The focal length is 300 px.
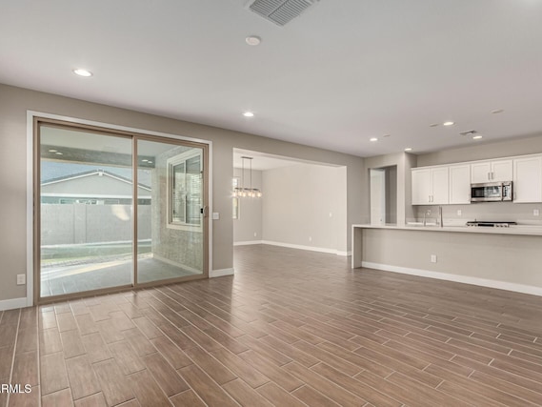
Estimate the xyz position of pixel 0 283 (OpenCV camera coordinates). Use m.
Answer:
(-3.25, 0.96, 3.57)

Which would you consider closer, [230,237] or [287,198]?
[230,237]

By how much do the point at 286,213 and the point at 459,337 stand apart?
7848 millimetres

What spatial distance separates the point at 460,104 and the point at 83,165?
5433mm

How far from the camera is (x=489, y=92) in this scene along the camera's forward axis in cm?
383

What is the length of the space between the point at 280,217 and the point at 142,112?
6.81 m

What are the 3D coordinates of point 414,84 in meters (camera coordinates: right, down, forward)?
(1.72, -1.43, 3.60)

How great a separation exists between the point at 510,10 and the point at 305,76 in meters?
1.82

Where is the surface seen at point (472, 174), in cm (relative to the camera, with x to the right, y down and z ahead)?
(458, -65, 683)

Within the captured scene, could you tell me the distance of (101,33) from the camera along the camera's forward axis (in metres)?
2.58

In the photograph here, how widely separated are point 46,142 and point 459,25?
15.8ft

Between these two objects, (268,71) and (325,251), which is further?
(325,251)

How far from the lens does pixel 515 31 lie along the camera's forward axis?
2532 mm

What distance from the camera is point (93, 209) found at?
4.33m

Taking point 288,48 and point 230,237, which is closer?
point 288,48

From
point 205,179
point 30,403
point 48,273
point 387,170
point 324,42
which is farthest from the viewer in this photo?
point 387,170

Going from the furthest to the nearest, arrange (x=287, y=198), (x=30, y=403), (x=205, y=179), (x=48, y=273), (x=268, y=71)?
1. (x=287, y=198)
2. (x=205, y=179)
3. (x=48, y=273)
4. (x=268, y=71)
5. (x=30, y=403)

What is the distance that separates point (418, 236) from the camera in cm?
553

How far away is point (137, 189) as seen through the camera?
15.3 feet

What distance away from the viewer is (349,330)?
300cm

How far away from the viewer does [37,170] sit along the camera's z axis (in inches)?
152

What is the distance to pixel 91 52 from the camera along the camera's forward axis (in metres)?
2.90

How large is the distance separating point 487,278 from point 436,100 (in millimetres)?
2898
